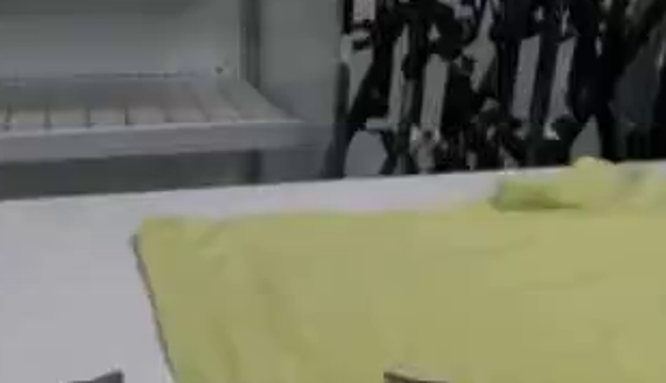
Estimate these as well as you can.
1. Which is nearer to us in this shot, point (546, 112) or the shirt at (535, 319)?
shirt at (535, 319)
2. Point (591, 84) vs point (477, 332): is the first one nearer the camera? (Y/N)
N.
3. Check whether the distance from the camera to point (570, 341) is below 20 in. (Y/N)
Y.
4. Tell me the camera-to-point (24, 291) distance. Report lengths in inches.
14.8
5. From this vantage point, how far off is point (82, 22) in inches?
48.4
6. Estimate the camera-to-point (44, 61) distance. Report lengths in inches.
48.2
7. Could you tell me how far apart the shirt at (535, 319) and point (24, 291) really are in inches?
10.8
